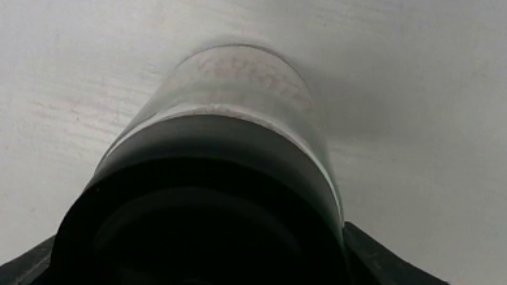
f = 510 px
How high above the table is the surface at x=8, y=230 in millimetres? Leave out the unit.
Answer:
0
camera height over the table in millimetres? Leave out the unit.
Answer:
198
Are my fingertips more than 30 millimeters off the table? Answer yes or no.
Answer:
Yes.
